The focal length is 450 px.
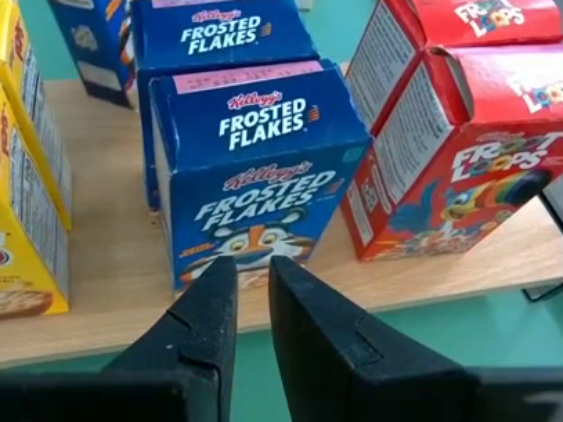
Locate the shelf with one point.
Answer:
[111, 282]

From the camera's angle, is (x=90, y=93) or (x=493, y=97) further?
(x=90, y=93)

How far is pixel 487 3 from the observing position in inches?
8.08

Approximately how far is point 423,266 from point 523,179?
0.264ft

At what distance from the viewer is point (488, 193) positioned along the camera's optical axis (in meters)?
0.223

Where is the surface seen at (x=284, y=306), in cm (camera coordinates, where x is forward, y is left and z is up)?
(9.0, 0.0, -1.9)

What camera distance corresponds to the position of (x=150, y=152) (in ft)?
0.642

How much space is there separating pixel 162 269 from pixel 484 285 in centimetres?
18.6

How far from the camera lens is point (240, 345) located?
0.873ft

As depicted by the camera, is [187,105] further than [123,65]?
No

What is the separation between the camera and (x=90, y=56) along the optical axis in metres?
0.250

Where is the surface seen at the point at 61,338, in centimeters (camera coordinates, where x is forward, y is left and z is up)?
(21.3, 11.0, -6.4)

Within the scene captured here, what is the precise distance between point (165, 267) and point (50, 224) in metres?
0.070

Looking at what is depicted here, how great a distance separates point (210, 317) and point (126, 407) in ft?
0.129

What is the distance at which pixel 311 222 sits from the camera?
199 millimetres

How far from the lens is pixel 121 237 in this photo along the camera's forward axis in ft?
0.817

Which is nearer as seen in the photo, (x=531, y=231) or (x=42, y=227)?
(x=42, y=227)

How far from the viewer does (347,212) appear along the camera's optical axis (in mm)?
275
